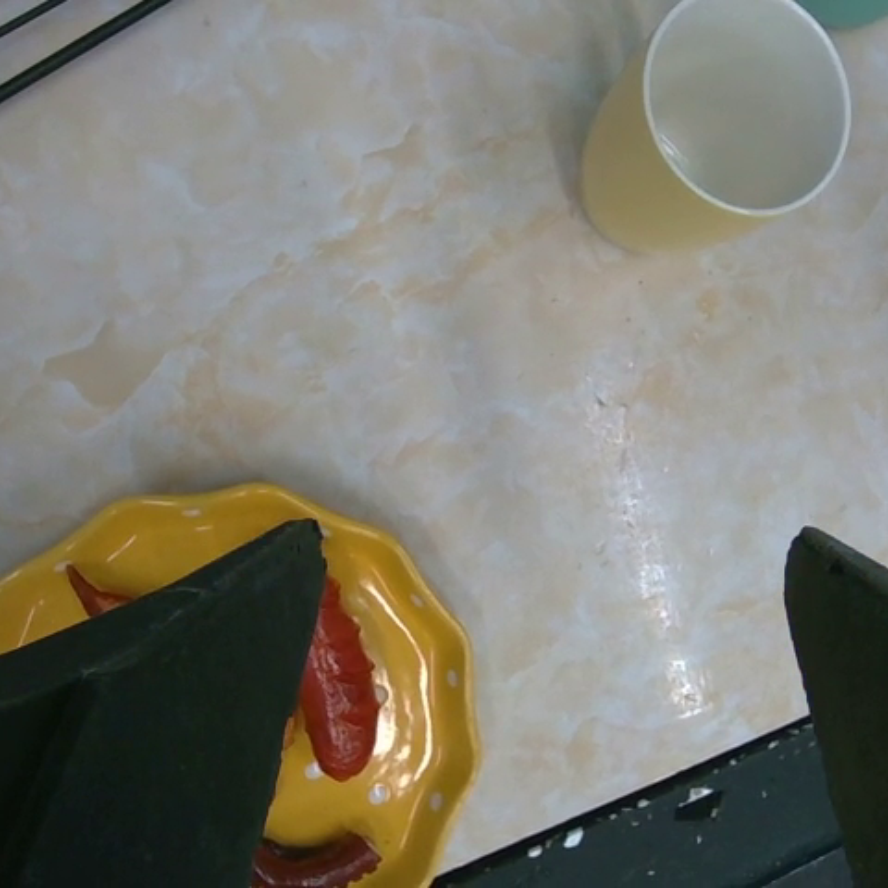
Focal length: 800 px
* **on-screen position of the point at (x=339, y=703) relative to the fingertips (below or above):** Below.
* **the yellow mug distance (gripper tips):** 25.4 cm.
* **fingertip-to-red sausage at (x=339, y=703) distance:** 18.3 cm.
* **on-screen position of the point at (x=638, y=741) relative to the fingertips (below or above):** Below.
